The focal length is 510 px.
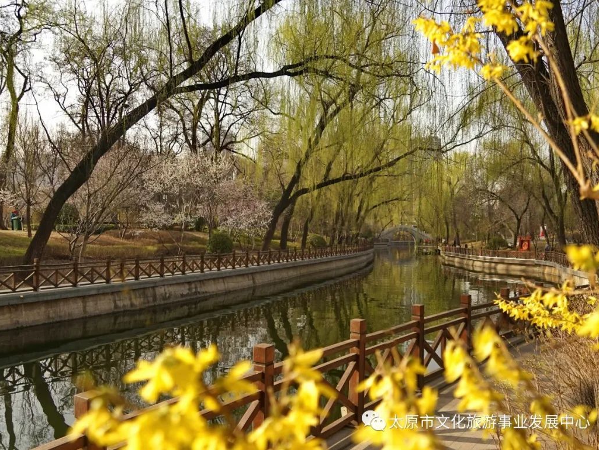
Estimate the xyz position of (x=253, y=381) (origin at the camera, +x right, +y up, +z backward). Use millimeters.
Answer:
(-338, -1141, -3753)

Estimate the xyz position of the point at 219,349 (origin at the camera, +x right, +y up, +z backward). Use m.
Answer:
(-1.82, -2.83, -11.67)

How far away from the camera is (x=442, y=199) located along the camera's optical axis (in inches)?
358

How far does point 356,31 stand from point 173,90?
13.9ft

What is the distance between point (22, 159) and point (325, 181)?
542 inches

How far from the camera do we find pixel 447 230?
45.0m

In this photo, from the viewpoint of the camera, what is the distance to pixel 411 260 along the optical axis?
149 feet

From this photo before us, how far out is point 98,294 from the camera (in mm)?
13789

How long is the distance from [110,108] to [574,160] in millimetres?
13530

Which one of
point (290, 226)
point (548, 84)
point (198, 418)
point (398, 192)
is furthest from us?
point (290, 226)

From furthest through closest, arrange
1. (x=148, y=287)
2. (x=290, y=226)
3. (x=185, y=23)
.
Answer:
(x=290, y=226), (x=148, y=287), (x=185, y=23)

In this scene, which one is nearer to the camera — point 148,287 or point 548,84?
point 548,84

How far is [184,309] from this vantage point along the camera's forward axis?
15888mm

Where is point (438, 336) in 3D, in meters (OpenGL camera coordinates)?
(1.83, -1.46, -6.78)

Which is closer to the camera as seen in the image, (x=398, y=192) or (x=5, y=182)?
(x=5, y=182)

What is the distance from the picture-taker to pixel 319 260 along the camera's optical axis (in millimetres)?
28884

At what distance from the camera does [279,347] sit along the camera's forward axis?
39.8ft

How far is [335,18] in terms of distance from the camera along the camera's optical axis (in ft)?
28.2

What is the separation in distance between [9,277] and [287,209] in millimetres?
17090

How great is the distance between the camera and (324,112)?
13.3m

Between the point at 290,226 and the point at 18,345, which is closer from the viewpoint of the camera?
the point at 18,345

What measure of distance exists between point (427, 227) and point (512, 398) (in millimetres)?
54479

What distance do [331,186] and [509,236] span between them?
31414 millimetres
